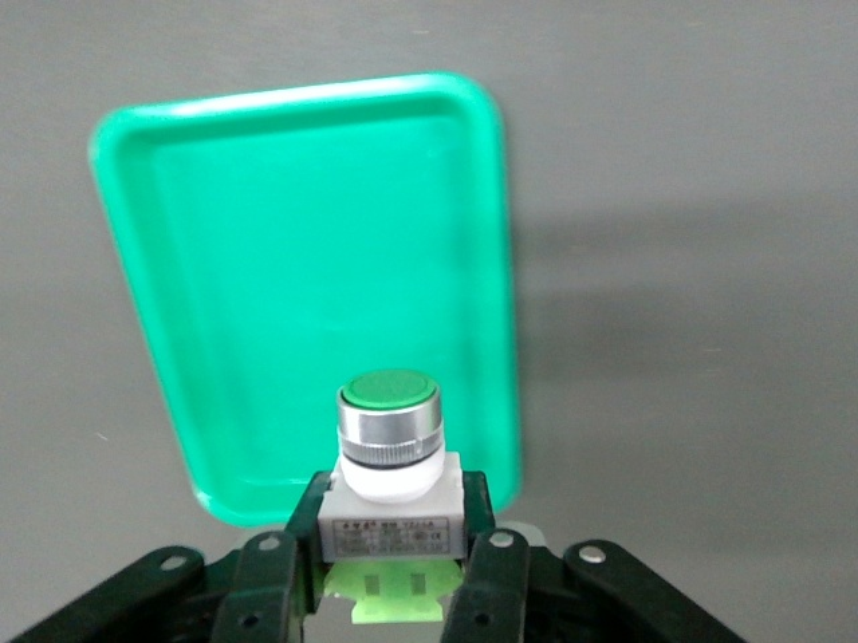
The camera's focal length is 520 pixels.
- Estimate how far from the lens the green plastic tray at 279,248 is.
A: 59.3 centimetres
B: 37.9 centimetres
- B
